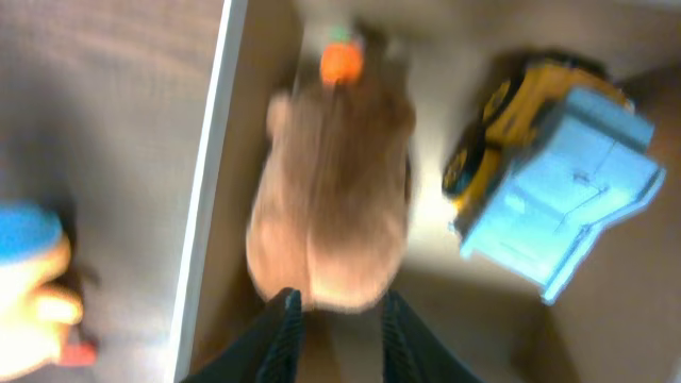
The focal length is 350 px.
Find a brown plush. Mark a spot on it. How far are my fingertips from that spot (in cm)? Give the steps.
Where the fingertips would meet: pixel (336, 316), depth ≈ 9.5 cm
Brown plush: pixel (327, 230), depth ≈ 13.5 cm
Ahead = object depth - fingertip depth = 13.5 - 9.5 = 4.0 cm
Right of the fingertips ≈ -0.4 cm
Down from the fingertips ≈ -1.9 cm
Distance = sqrt(ahead^2 + right^2 + down^2) = sqrt(4.0^2 + (-0.4)^2 + (-1.9)^2) = 4.4 cm
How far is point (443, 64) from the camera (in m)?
0.201
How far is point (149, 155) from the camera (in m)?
0.228
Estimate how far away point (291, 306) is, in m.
0.087
